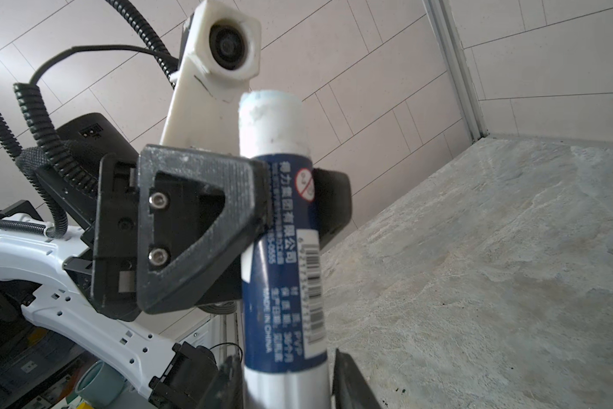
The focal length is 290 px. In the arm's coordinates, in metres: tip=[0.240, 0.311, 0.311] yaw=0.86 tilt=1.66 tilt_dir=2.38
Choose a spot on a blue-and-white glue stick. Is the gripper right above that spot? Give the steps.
Blue-and-white glue stick: at (283, 324)
Going straight down, the gripper lands at: (284, 372)
Gap right in the picture ~ 0.012 m
Gap up in the picture ~ -0.008 m (as if seen from straight overhead; perspective puts the point's pixel above the landing spot)
Picture right, in the arm's axes = (cos(yaw), sin(yaw)) = (cos(0.86), sin(0.86)) = (0.652, 0.758)
Picture up, in the arm's axes = (-sin(yaw), cos(yaw)) = (-0.758, 0.652)
Move = gap right * picture right + gap up * picture up = 0.012 * (0.652, 0.758) + (-0.008) * (-0.758, 0.652) = (0.014, 0.004) m
Goal = tip + move = (0.240, 0.311) + (0.014, 0.004) = (0.254, 0.315) m
Distance to move = sqrt(0.014**2 + 0.004**2) = 0.015 m
Lined up (within 0.02 m)? 0.015 < 0.02, so yes
